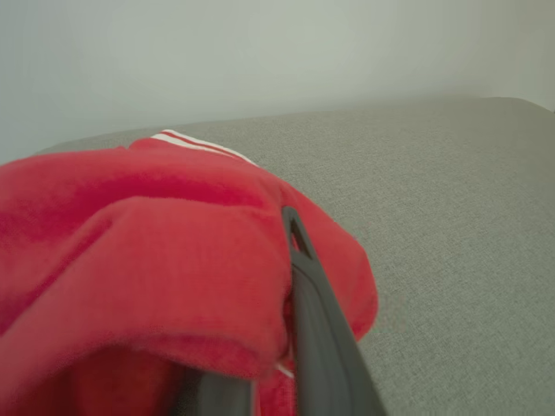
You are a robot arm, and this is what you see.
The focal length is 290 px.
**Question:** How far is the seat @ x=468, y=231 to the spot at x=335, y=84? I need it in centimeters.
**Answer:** 30.7

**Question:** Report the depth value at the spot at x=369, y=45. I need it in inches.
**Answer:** 16.7

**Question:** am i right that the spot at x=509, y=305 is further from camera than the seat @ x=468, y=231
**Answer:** Nope

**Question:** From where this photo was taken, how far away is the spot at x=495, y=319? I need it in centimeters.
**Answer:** 22.1

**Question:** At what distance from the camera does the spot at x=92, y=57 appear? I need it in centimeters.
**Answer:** 32.1

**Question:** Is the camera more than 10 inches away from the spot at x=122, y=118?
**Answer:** Yep

